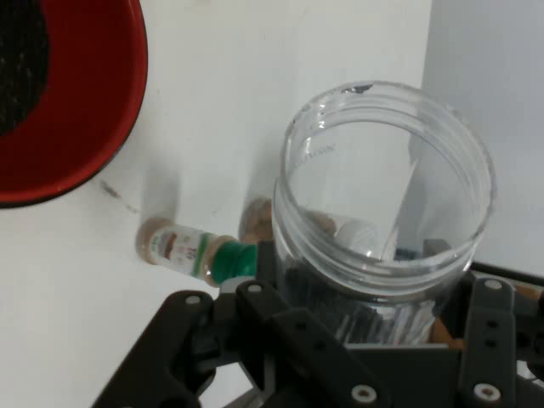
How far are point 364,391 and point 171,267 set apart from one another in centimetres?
29.9

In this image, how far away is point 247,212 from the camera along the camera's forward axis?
1.639ft

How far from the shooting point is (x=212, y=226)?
0.461m

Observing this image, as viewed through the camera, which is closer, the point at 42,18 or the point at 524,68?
the point at 42,18

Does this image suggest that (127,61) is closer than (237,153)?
Yes

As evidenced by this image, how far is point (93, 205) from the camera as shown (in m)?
0.359

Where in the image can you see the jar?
(382,205)

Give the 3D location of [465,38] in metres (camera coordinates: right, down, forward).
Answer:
(0.331, -0.283, 0.891)

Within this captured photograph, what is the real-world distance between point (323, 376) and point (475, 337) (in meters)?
0.040

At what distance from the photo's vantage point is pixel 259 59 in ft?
1.564

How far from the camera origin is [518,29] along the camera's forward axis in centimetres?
83.8

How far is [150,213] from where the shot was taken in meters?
0.401

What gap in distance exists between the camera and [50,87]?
1.002ft

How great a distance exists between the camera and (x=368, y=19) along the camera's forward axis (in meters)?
0.627

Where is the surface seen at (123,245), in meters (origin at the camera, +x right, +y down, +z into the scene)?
(-0.111, 0.031, 0.385)

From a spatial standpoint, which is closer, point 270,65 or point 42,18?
point 42,18

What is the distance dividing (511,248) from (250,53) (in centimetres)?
78.5

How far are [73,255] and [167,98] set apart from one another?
0.447 ft
